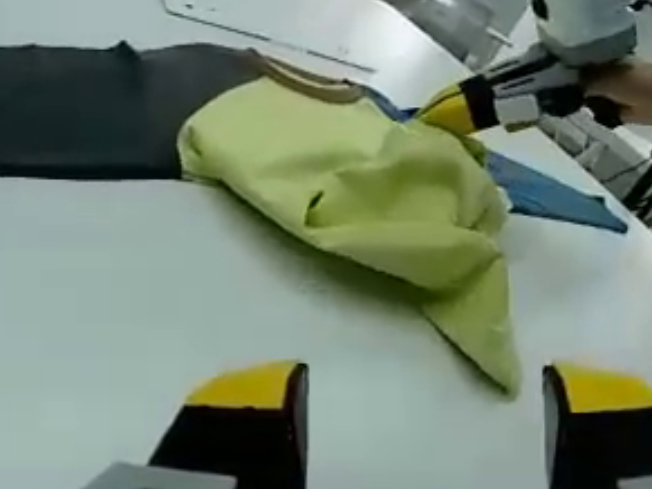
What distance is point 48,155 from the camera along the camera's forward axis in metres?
0.21

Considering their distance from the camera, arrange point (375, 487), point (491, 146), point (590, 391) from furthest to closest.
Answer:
point (491, 146) → point (375, 487) → point (590, 391)

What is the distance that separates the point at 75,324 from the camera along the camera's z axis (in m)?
0.16

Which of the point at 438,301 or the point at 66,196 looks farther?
the point at 438,301

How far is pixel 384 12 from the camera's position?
1025 millimetres

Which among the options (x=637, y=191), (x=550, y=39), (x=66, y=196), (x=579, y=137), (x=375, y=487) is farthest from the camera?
(x=579, y=137)

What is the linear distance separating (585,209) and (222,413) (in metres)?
0.60

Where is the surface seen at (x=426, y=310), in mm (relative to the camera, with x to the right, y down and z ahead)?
(56, 38, 261)

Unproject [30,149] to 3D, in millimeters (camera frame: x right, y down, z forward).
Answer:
(-154, -40, 204)

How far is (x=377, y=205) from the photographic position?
11.12 inches

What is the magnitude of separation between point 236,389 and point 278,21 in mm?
551

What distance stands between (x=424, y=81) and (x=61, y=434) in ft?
2.19

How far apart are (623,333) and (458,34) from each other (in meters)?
2.76

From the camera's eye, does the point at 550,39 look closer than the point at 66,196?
No

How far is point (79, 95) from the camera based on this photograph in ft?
0.83

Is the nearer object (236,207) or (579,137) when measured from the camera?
(236,207)

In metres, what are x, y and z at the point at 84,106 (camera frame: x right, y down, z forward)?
(-0.149, -0.074, 0.248)

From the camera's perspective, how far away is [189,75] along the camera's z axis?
33.5 cm

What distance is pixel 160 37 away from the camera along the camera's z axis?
0.37 meters

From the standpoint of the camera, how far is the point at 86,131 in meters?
0.23

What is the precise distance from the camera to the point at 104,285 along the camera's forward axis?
17.9cm

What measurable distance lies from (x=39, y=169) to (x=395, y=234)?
0.19 m

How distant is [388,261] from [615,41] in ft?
0.72
